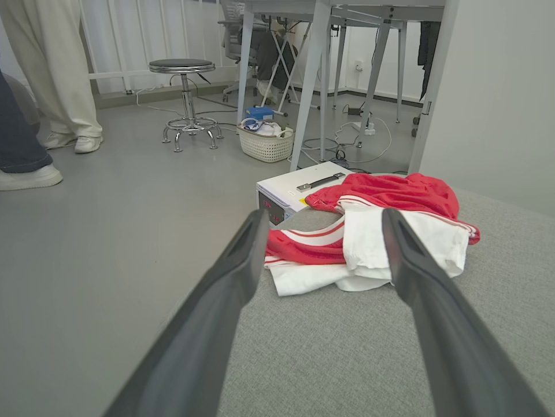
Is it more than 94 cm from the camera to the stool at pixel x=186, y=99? yes
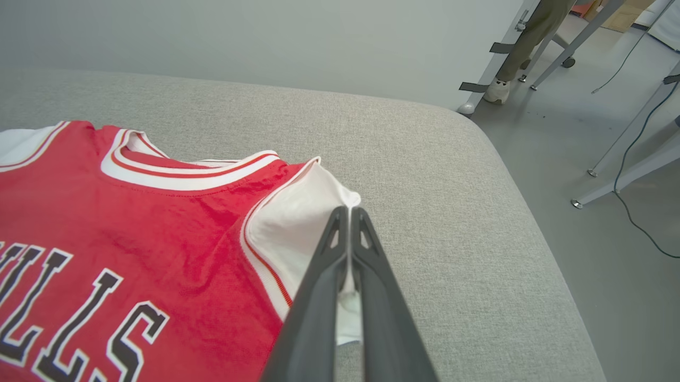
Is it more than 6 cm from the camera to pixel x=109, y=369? yes
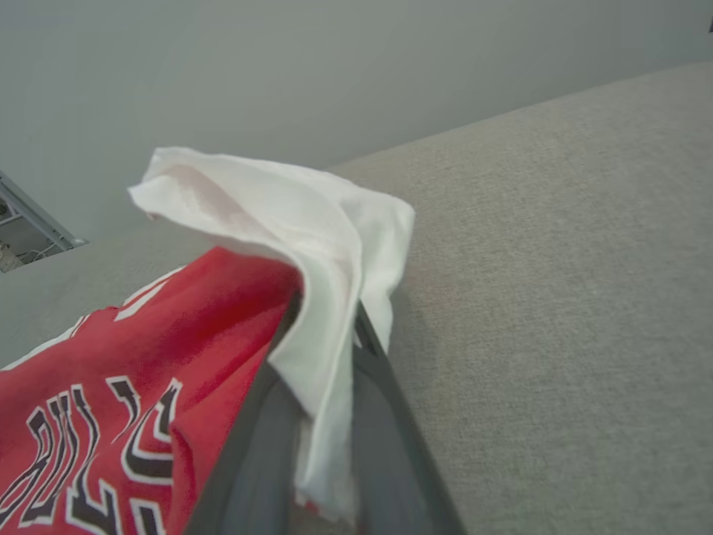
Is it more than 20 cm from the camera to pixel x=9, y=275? yes
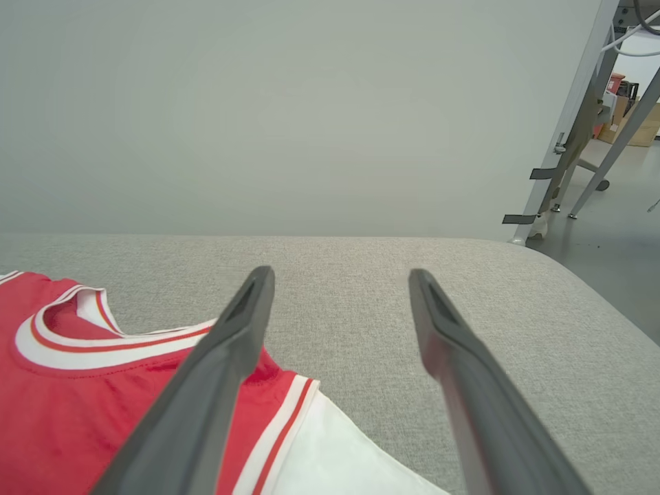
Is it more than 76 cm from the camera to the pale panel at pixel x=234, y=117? no
